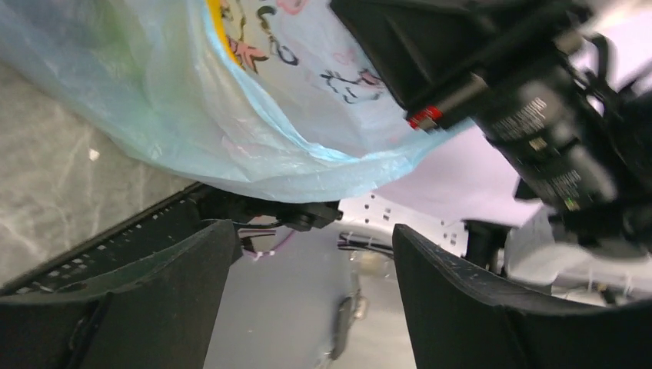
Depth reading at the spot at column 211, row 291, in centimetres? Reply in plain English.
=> The spot at column 211, row 291 sits 12.1 centimetres from the camera.
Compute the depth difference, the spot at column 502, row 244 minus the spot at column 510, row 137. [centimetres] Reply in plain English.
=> The difference in camera distance, the spot at column 502, row 244 minus the spot at column 510, row 137, is 26.8 centimetres.
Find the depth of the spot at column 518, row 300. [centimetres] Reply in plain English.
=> The z-distance from the camera to the spot at column 518, row 300 is 6.3 centimetres.
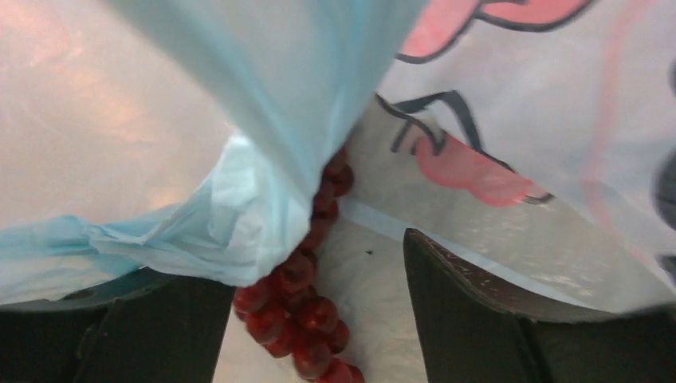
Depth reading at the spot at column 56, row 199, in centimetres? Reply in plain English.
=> The spot at column 56, row 199 sits 24.9 centimetres from the camera.
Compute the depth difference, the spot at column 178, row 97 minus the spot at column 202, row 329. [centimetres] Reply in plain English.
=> The difference in camera distance, the spot at column 178, row 97 minus the spot at column 202, row 329, is 12.7 centimetres.
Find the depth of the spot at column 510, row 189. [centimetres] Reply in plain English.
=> The z-distance from the camera to the spot at column 510, row 189 is 19.3 centimetres.
